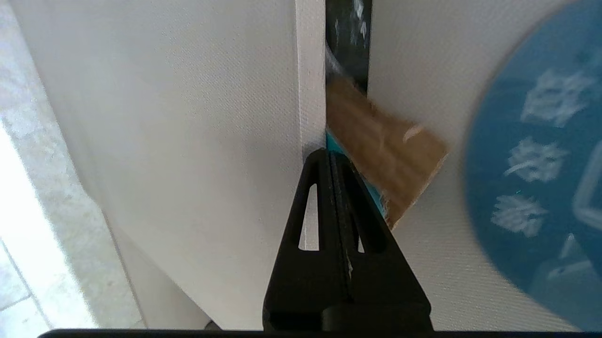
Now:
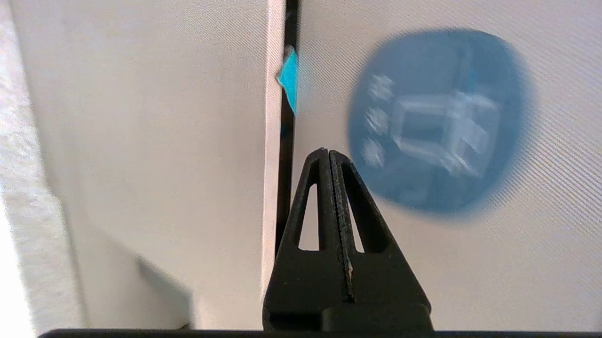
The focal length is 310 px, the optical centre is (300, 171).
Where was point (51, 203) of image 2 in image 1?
[87, 199]
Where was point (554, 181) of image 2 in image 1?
out of view
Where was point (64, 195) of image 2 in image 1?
[94, 194]
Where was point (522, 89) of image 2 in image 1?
out of view
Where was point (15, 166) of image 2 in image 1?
[45, 165]
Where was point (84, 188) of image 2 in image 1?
[108, 191]
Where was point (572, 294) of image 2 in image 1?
out of view
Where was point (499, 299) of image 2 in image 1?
out of view
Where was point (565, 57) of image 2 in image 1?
out of view
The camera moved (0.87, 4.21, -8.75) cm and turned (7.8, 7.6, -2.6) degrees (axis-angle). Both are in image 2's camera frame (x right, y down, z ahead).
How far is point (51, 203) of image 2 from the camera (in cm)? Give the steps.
Same point in image 1: (87, 199)
Lens distortion: small
With the camera's turn undone = (87, 199) rotated by (-7.8, -7.6, 2.6) degrees = (12, 236)
Disparity in x = 12 - 51 = -39 px
Pixels from centre = 12 - 300 = -288 px
Depth = (focal length * move right - pixels from centre * move ahead) / disparity = (310 * 0.87 - (-288) * (-8.75)) / (-39) = (269.7 - 2520) / (-39) = -2250.3 / (-39) = 57.7 cm
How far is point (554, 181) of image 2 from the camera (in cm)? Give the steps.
Same point in image 1: out of view, so can't triangulate
Depth: about 12.4 cm
